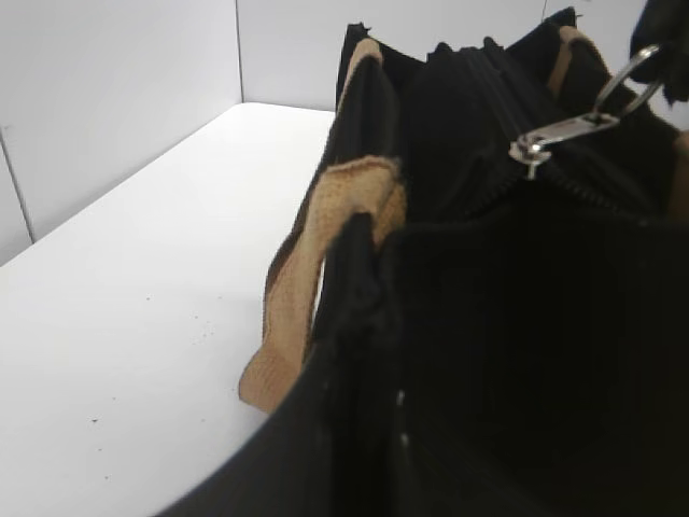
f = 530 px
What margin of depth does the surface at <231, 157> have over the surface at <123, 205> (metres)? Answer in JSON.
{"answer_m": 0.113}

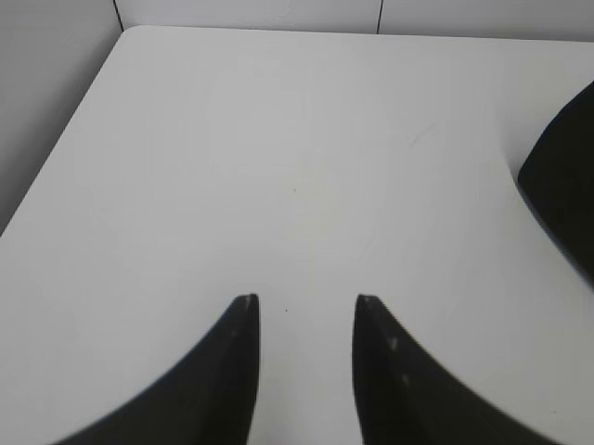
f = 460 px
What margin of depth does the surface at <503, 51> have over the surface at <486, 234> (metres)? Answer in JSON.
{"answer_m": 0.213}

